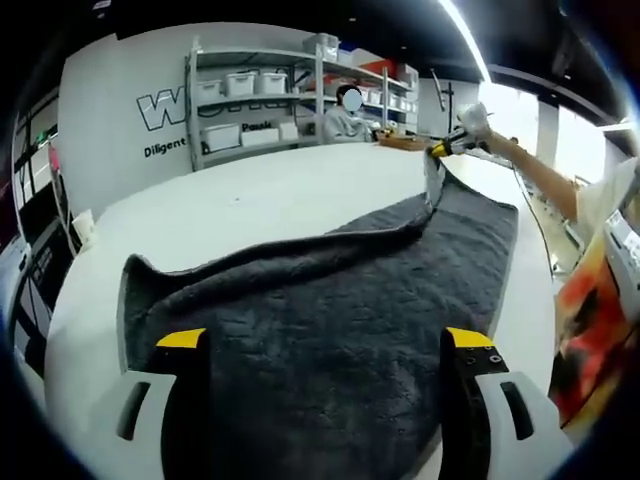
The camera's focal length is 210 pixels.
The point at (216, 197) appears at a camera distance of forty-seven centimetres.
Measured from the camera, the point at (251, 334) is sixteen centimetres away.
The scene depth at the point at (324, 401) is eleven centimetres.
Between the point at (420, 176) and the point at (337, 245), the nearer to the camera turns out to be the point at (337, 245).
Between the point at (357, 317) and the point at (251, 196), the one closer to the camera is the point at (357, 317).
The Euclidean distance from the point at (251, 334) to the point at (251, 196) measures thirty-six centimetres.
